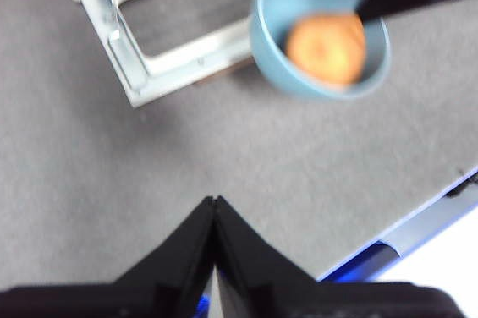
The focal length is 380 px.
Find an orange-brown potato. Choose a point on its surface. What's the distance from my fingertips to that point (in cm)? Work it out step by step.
Where the fingertips would meet: pixel (216, 224), depth ≈ 12.3 cm
Orange-brown potato: pixel (324, 42), depth ≈ 34.1 cm
Forward = object depth − fingertip depth = 34.1 − 12.3 = 21.8 cm
Right of the fingertips ≈ 9.7 cm
Down from the fingertips ≈ -10.9 cm
Distance = √(forward² + right² + down²) = √(21.8² + 9.7² + (-10.9)²) = 26.2 cm
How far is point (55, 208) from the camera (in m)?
0.394
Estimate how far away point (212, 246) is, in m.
0.112
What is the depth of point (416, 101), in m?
0.452
